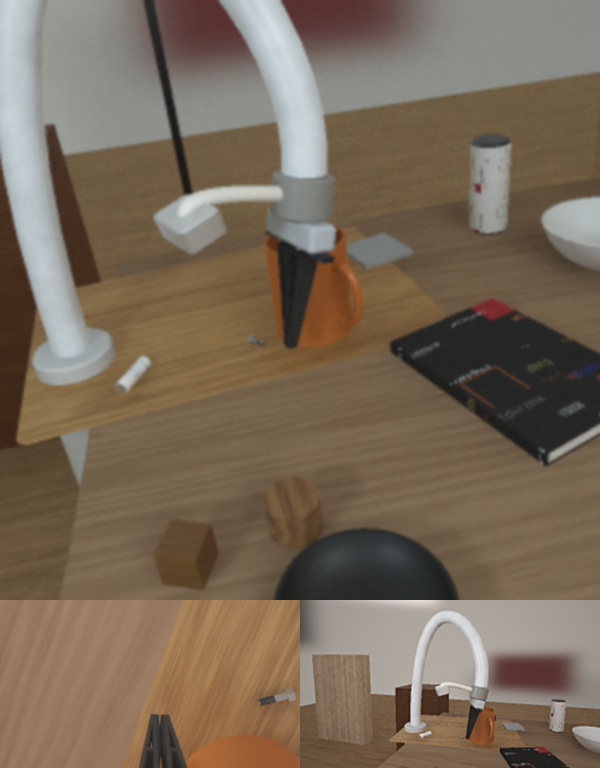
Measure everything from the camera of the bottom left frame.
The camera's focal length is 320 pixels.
- Distance between end-effector fingertips and the bolt at (278, 697)?
- roughly 3.0 inches
